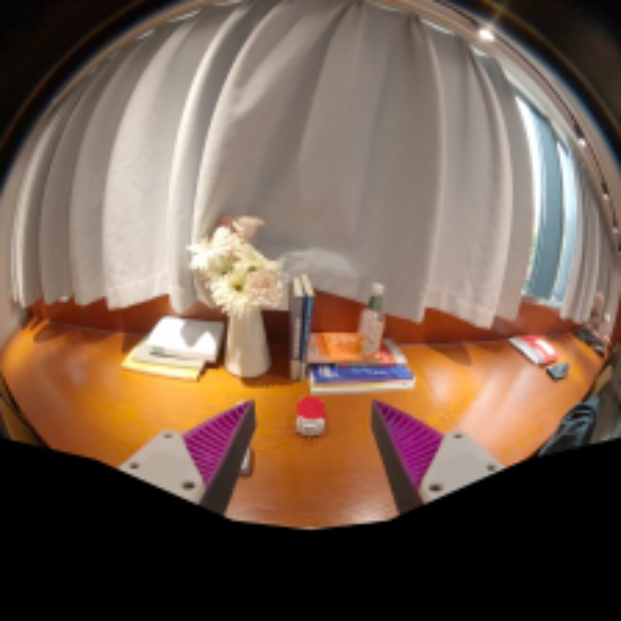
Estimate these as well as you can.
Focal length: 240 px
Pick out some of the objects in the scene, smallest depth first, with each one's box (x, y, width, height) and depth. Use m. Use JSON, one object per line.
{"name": "small red-lidded jar", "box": [297, 396, 27, 39], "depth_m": 0.464}
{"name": "white flower bouquet", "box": [189, 216, 97, 103], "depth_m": 0.495}
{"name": "upright book", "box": [288, 277, 17, 103], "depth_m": 0.561}
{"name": "yellow notebook", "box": [122, 352, 80, 28], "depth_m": 0.573}
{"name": "white flower vase", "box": [225, 308, 47, 69], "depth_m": 0.601}
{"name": "clear pump bottle", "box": [358, 283, 27, 75], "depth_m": 0.625}
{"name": "blue book", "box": [313, 363, 100, 20], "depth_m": 0.629}
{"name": "white notebook", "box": [147, 316, 78, 47], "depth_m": 0.637}
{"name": "orange book", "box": [308, 333, 100, 33], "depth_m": 0.691}

